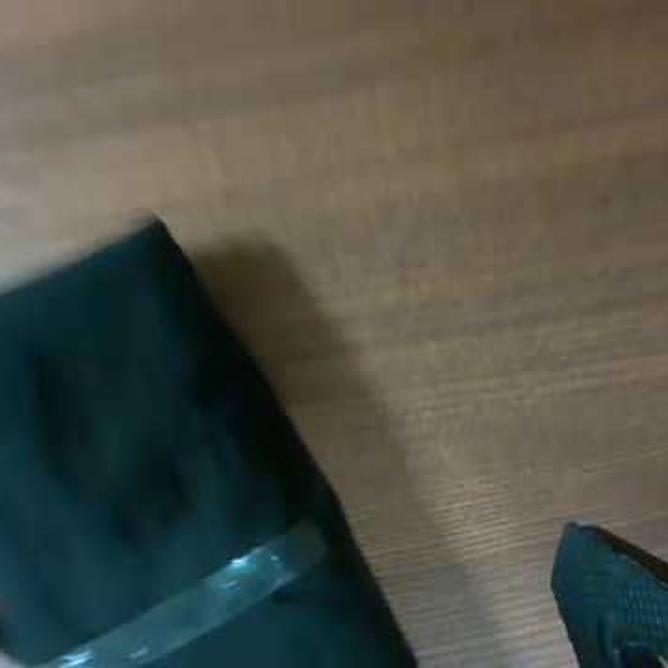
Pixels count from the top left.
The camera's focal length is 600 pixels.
[INFO] fingers to the black garment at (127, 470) forward along the gripper's axis (centimeters): 7
[INFO] the black garment left/right from fingers (centimeters): 4 to the left
